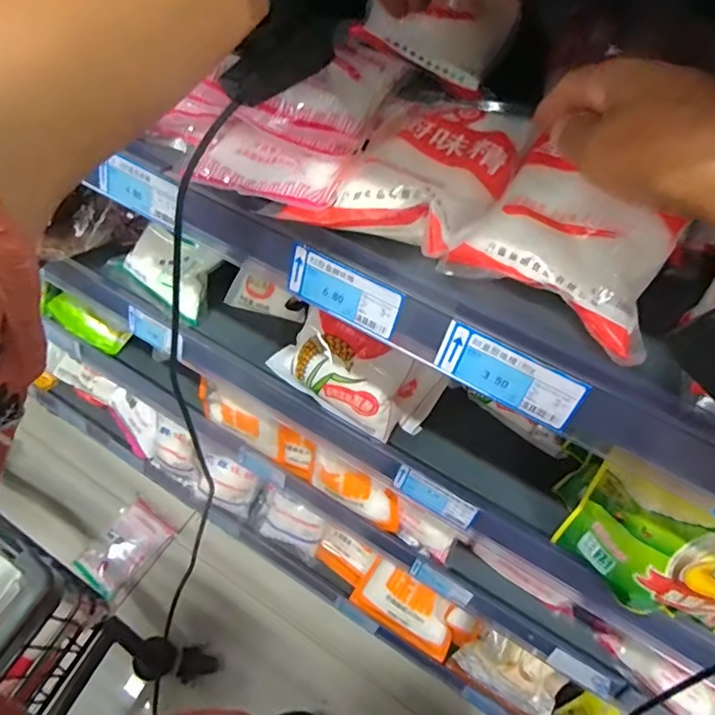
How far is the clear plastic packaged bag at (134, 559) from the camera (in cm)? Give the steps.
Edges: (159, 514), (90, 588)
Real span: about 20.6 cm
Span in pixels = sqrt((159 - 90)^2 + (588 - 514)^2) = 101 px
Focal length: about 510 px
Distance = focal length * real span / span in pixels = 510 * 20.6 / 101 = 104.0 cm
